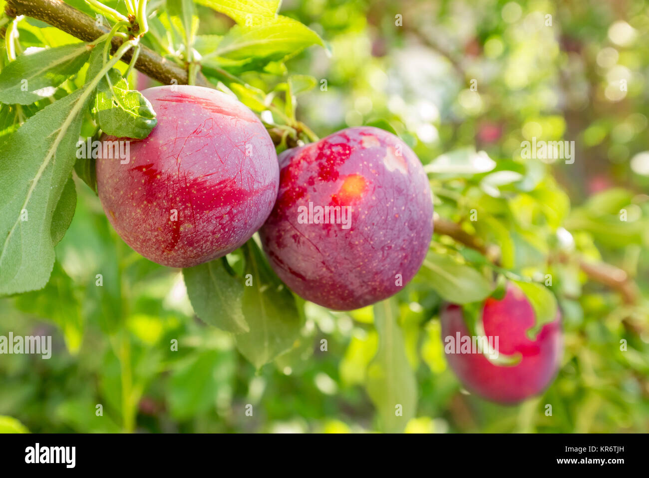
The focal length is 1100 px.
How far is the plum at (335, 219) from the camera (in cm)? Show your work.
Edges: (348, 128), (348, 310)
Physical size ≈ 5.3 cm
Size in the image = 310 − 128 = 182 px
Distance = focal length × physical size / size in the image = 1100 × 5.3 / 182 = 32.0 cm
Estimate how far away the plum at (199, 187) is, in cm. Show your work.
Edges: (95, 173), (279, 173)
Physical size ≈ 5.0 cm
Size in the image = 279 − 95 = 184 px
Distance = focal length × physical size / size in the image = 1100 × 5.0 / 184 = 29.9 cm
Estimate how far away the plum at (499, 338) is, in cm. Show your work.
Edges: (441, 340), (561, 340)
Physical size ≈ 5.2 cm
Size in the image = 561 − 441 = 120 px
Distance = focal length × physical size / size in the image = 1100 × 5.2 / 120 = 47.7 cm
